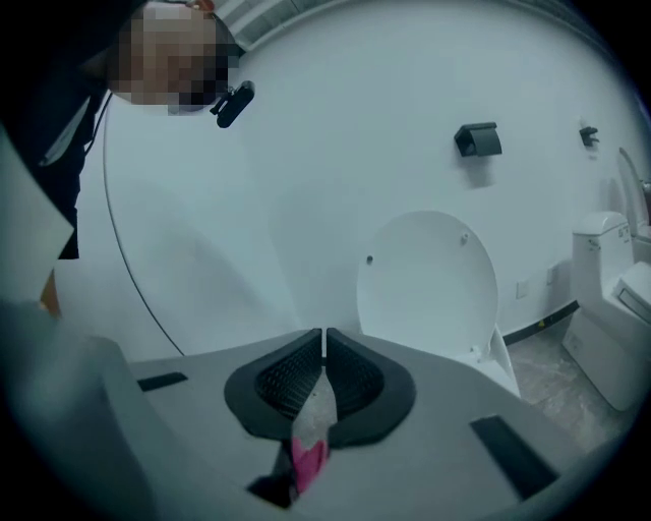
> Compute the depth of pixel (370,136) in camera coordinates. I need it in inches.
Around 22.3 in
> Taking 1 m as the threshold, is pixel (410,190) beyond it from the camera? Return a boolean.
False
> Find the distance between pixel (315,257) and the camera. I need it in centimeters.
Around 79.4 cm
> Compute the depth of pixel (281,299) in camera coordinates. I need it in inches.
Around 33.0 in
